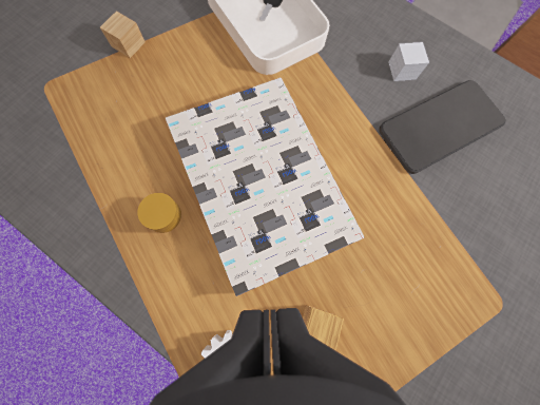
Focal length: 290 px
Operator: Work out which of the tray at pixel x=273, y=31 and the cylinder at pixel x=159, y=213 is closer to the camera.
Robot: the cylinder
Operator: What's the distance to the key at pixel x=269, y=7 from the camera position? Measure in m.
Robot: approx. 0.374 meters
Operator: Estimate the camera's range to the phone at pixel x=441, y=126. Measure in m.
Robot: approx. 0.337 meters
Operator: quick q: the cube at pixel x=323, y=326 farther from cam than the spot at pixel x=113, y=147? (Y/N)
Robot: N
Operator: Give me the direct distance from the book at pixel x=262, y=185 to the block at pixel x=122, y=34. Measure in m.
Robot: approx. 0.234 meters
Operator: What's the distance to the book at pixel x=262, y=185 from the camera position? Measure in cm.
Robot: approx. 29.0 centimeters
